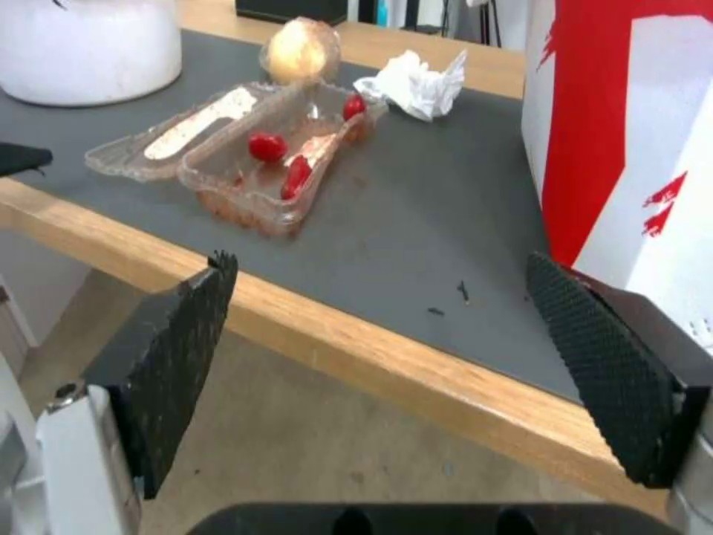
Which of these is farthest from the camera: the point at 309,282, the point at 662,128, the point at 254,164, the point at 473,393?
the point at 254,164

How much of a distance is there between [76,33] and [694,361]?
47.9 cm

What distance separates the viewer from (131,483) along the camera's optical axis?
7.6cm

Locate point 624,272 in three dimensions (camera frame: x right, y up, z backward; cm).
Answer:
(13.5, -0.1, -18.0)

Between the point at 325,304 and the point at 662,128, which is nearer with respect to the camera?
the point at 662,128

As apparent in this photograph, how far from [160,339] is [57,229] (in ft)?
0.860

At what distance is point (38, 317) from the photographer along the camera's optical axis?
3.710ft

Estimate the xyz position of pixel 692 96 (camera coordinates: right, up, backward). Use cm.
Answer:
(13.8, 5.3, -14.7)

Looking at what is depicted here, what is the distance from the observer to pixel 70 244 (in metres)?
0.275

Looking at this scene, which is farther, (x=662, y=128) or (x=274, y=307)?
(x=274, y=307)

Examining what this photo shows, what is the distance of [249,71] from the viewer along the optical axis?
493mm

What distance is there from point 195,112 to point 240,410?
2.796ft

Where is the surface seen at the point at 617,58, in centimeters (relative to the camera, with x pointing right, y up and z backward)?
(12.6, 7.6, -17.2)

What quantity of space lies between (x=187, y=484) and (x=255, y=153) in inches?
34.28

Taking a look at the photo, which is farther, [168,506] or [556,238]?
[168,506]

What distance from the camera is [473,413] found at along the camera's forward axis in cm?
20.0

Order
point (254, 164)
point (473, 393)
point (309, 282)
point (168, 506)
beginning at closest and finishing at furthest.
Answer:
point (473, 393), point (309, 282), point (254, 164), point (168, 506)

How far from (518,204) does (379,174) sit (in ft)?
0.417

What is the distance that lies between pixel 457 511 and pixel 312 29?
0.483 meters

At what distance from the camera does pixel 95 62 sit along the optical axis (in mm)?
372

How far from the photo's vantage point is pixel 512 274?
0.263m

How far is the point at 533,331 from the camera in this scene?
0.229 meters

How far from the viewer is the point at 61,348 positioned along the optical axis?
1151mm
